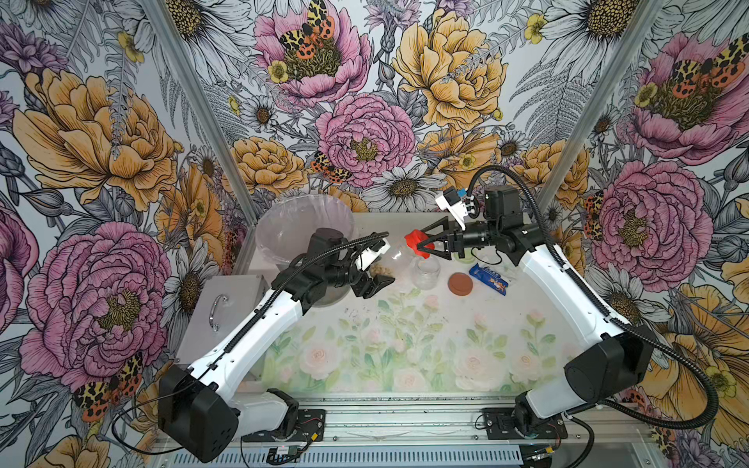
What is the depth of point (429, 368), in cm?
85.0
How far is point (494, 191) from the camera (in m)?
0.60
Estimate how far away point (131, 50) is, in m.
0.67
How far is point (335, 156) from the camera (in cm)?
106.3
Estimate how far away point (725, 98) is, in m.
0.58
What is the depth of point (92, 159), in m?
0.57
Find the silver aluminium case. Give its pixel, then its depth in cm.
(220, 299), 77.7 cm
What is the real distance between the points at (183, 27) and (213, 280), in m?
0.67
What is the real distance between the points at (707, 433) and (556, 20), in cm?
101.2
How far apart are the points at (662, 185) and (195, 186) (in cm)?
125.5
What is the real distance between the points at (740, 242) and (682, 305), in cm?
17.8
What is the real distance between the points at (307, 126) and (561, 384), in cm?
96.5
